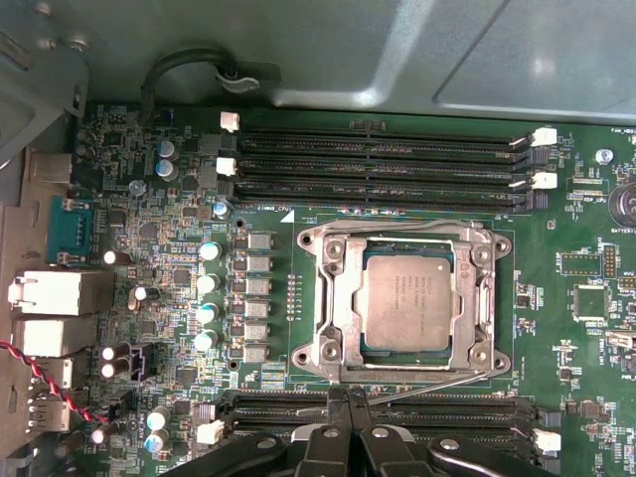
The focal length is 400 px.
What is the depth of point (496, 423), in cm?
18.1
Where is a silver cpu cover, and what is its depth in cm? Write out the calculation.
Pixel: (404, 287)
Edge pixels: (315, 301), (494, 302)
Size in the image = √((494 - 315)² + (302 - 301)²) = 179 px
Real size ≈ 8.4 cm
Depth = focal length × real size / size in the image = 400 × 8.4 / 179 = 18.8 cm
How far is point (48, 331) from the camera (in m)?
0.155
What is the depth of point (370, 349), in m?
0.180
